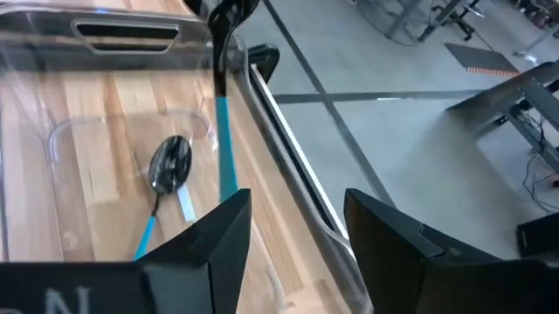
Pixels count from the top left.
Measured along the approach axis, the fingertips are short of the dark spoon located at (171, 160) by 136 millimetres.
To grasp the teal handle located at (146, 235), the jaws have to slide left.
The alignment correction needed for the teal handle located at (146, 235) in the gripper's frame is 117 millimetres left and 86 millimetres down.
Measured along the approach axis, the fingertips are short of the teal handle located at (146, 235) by 94 millimetres.
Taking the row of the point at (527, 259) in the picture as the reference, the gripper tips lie above it.
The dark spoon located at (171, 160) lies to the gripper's left.
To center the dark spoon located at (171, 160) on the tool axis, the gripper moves 104 millimetres left and 37 millimetres down.
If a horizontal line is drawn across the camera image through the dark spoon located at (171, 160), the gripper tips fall below it.
